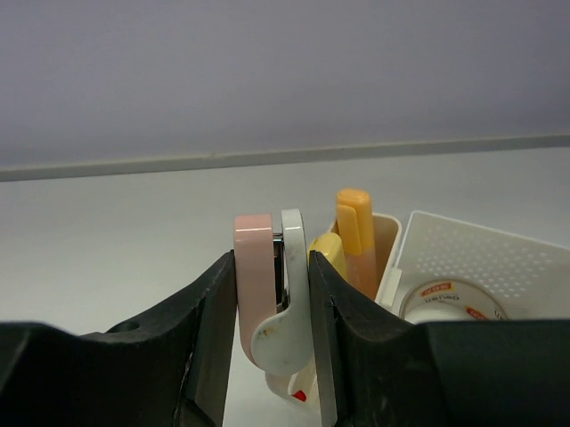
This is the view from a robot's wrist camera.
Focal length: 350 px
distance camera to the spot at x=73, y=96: 45.1 cm
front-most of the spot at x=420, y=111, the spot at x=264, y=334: The spot at x=264, y=334
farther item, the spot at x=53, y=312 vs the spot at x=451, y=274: The spot at x=53, y=312
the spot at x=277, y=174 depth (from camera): 46.9 cm
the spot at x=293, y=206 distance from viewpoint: 43.1 cm
